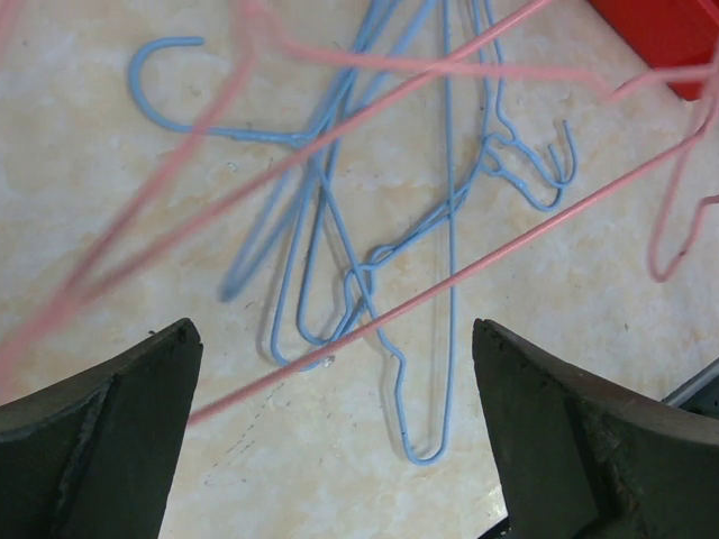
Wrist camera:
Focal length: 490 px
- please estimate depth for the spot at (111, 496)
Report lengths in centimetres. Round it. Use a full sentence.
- The estimated depth of the spot at (111, 496) from the camera is 9cm.
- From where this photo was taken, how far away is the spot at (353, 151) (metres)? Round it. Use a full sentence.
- The spot at (353, 151) has a depth from the camera of 0.32m.
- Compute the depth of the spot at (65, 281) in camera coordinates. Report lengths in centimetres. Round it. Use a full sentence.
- Relative to the camera, the spot at (65, 281) sits at a depth of 23cm.
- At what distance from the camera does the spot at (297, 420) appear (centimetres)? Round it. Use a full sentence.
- From the lens, the spot at (297, 420) is about 29cm away.
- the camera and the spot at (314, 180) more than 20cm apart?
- Yes.
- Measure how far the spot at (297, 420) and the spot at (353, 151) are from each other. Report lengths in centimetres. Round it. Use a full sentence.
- The straight-line distance between the spot at (297, 420) and the spot at (353, 151) is 18cm.
